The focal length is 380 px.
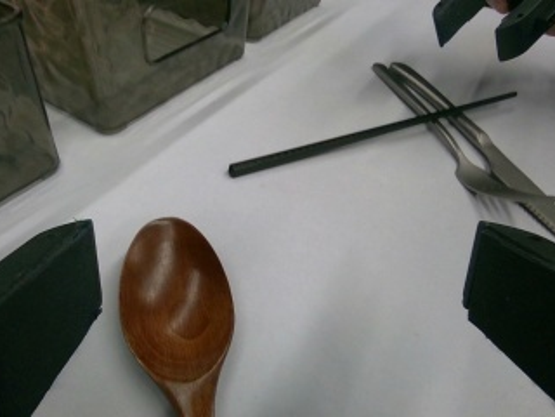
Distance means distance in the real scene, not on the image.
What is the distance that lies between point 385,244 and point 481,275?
0.113 metres

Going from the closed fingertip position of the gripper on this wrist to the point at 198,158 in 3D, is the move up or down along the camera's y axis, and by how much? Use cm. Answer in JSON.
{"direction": "up", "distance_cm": 3.6}

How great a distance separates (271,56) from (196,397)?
0.273 m

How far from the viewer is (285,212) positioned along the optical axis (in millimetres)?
198

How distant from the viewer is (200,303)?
14.2 cm

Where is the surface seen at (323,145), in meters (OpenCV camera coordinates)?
(0.028, -0.039, 0.234)

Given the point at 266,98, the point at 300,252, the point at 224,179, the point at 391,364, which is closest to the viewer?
the point at 391,364

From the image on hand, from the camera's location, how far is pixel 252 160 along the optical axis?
21.4 centimetres

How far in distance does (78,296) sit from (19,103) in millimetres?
124

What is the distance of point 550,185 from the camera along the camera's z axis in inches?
9.88

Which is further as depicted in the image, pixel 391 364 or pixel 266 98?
pixel 266 98

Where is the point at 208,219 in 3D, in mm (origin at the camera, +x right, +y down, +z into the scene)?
(-34, 6, 186)

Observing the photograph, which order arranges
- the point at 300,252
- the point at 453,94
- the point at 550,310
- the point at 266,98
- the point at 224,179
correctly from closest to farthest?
the point at 550,310, the point at 300,252, the point at 224,179, the point at 266,98, the point at 453,94

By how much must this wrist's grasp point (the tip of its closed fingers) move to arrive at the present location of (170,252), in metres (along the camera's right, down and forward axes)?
(-0.044, 0.010, 0.036)

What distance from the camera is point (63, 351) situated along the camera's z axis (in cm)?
7.2

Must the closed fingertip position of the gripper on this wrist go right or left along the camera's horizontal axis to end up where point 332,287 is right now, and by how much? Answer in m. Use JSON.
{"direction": "right", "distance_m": 0.024}

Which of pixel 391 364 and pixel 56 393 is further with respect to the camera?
pixel 391 364

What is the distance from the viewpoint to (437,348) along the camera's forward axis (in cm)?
15.9

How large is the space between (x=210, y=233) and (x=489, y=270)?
12.6 centimetres

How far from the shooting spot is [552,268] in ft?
0.220

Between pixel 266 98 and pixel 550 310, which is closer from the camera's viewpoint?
pixel 550 310

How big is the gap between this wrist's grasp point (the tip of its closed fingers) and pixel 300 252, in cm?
6.9

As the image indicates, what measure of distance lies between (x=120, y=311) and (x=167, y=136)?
0.401ft

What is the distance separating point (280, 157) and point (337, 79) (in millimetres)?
122

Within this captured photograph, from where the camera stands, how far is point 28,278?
6.1 cm

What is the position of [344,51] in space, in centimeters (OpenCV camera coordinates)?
(5.9, -14.1, 34.3)

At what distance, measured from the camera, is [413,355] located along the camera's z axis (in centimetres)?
15.6
